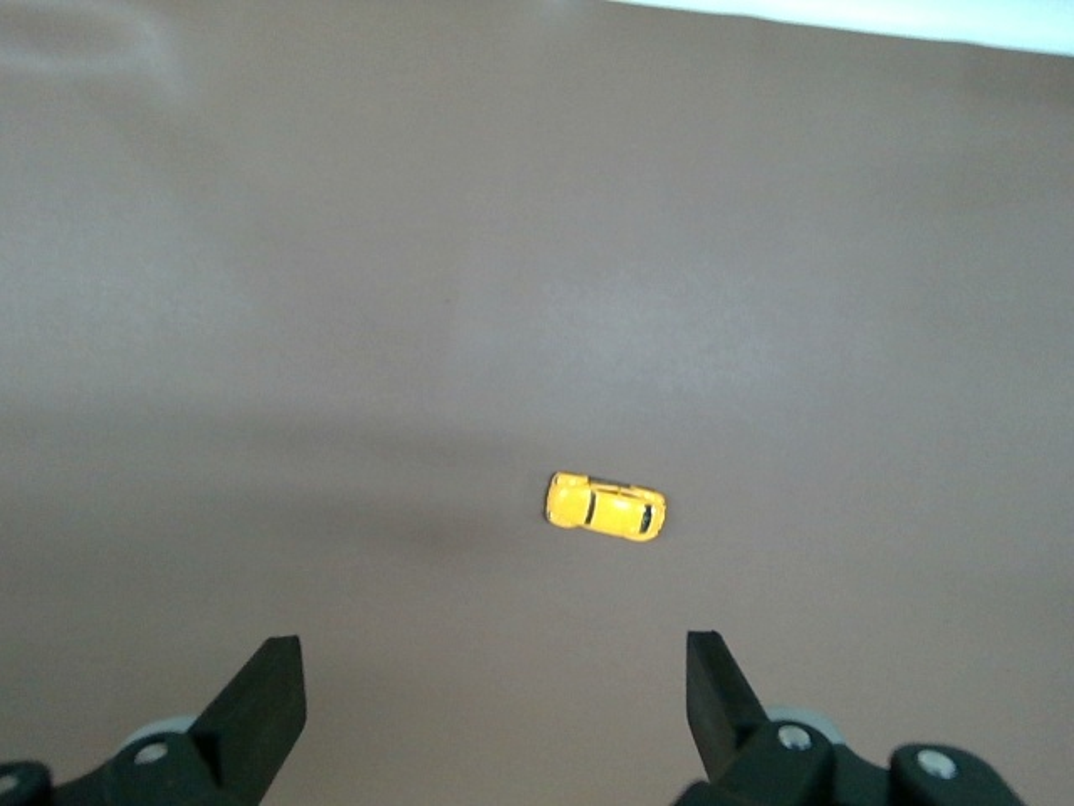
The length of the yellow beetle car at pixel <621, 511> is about 0.106 m.
